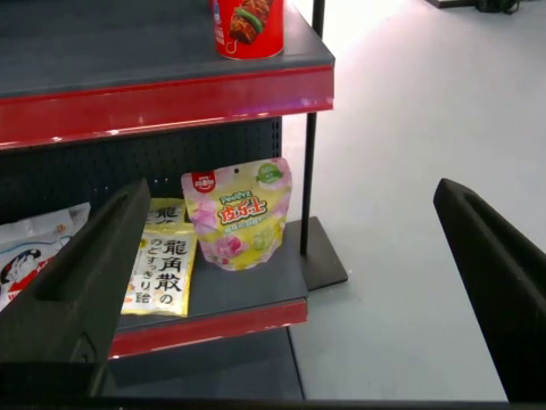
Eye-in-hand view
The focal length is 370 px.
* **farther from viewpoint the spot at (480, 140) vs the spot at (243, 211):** the spot at (480, 140)
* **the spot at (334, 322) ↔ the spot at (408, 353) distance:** 0.23 m
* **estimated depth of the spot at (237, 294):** 0.67 m
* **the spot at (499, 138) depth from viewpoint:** 1.91 m
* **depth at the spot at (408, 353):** 1.14 m
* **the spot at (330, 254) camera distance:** 1.35 m
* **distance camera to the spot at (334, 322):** 1.21 m
